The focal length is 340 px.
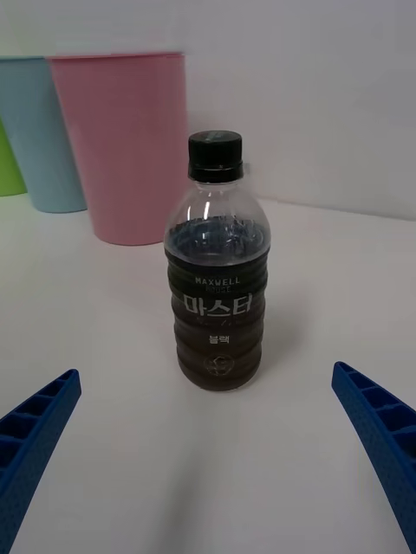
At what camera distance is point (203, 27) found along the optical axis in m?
0.49

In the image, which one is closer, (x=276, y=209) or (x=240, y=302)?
(x=240, y=302)

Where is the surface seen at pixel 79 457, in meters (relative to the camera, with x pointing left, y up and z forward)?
(0.083, -0.119, 0.225)

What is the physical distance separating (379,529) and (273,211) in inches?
17.24

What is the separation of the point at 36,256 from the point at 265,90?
40.2 centimetres

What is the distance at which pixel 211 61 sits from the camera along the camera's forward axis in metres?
0.51

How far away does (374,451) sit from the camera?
0.10 metres

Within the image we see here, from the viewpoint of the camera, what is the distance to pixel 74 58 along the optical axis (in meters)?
0.34

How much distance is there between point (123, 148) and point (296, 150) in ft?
0.91

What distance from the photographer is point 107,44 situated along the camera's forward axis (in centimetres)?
55.8

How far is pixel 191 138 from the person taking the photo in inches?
7.25

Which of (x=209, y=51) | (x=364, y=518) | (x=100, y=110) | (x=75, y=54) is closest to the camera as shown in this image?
(x=364, y=518)

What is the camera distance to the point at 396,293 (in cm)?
36.0

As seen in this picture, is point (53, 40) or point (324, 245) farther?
point (53, 40)

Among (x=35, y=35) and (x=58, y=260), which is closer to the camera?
(x=58, y=260)

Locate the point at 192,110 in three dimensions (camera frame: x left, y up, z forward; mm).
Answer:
(19, 279, 559)

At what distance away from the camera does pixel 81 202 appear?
0.56 meters

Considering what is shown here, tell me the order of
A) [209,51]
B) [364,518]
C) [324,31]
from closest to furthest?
[364,518], [324,31], [209,51]

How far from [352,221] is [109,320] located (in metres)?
0.38

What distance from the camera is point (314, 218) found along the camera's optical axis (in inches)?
20.47

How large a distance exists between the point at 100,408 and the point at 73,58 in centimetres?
33.6

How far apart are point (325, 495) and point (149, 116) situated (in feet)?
1.26

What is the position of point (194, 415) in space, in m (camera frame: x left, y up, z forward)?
(0.007, -0.100, 0.248)
